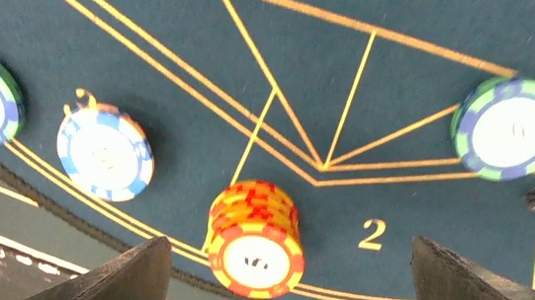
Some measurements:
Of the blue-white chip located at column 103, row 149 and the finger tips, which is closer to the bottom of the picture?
the finger tips
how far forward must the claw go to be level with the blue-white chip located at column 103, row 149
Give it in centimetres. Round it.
approx. 5 centimetres
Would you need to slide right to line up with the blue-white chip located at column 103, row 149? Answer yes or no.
no
